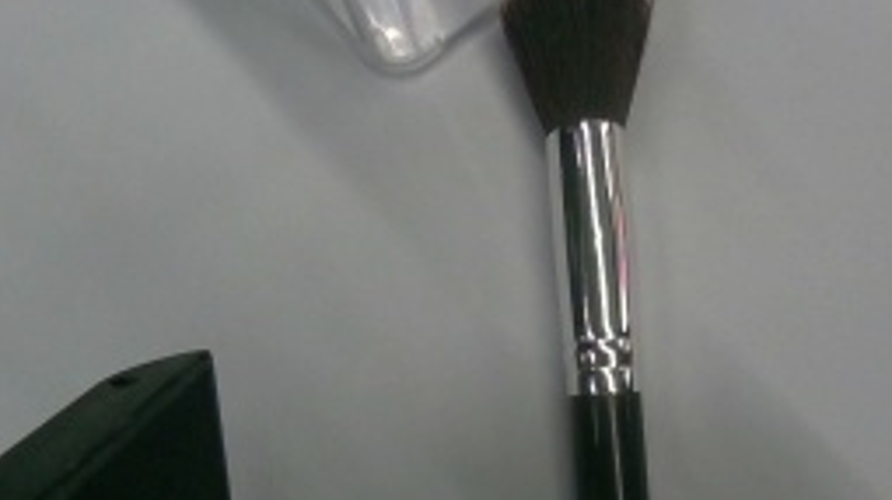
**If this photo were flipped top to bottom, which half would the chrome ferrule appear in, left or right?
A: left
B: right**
B

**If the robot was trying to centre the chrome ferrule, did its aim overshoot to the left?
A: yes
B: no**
A

